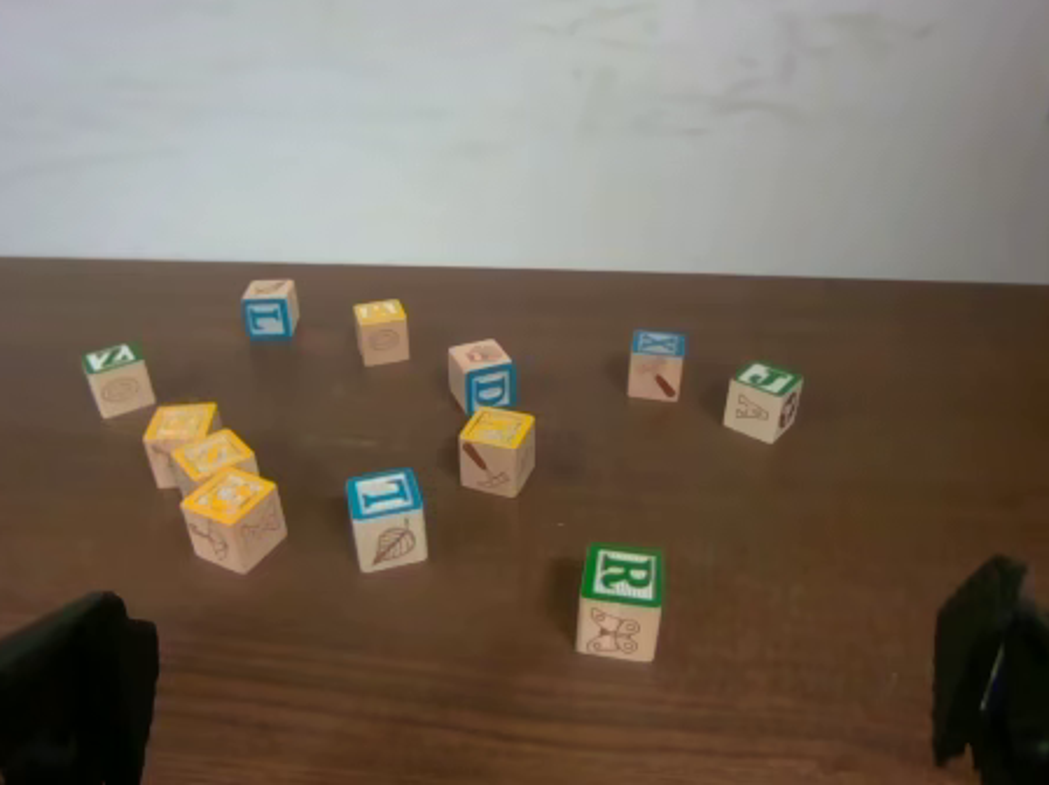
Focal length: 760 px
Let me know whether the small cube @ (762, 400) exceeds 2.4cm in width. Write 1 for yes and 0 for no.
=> 1
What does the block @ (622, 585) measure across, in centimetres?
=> 2.9cm.
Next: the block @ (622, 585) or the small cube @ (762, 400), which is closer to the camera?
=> The block.
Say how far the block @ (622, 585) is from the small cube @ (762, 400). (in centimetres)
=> 16.6cm.
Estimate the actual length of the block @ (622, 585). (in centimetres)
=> 4.2cm.
